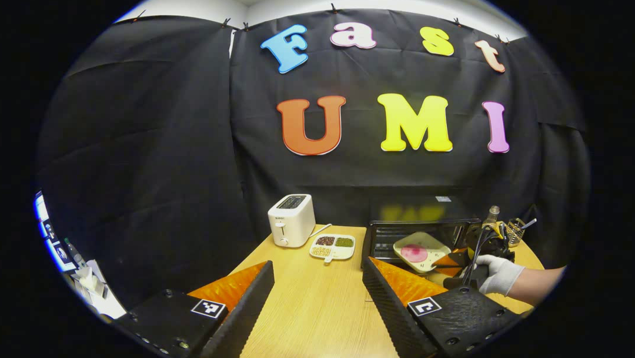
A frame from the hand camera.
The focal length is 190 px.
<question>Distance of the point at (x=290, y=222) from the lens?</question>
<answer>22.8 in</answer>
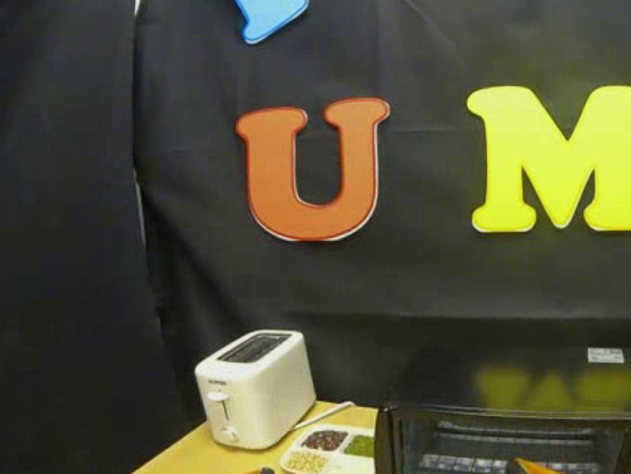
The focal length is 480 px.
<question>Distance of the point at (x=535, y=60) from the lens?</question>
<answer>28.3 in</answer>
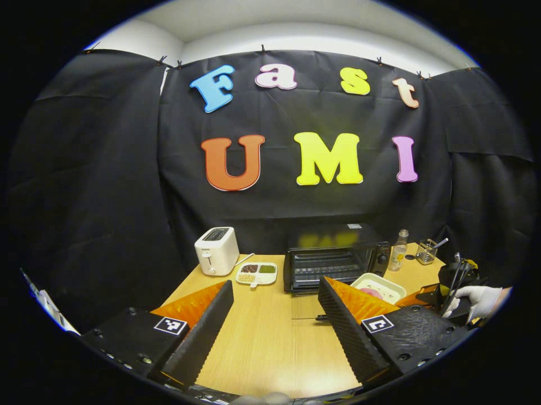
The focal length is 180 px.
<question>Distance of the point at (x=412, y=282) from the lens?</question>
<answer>16.9 in</answer>
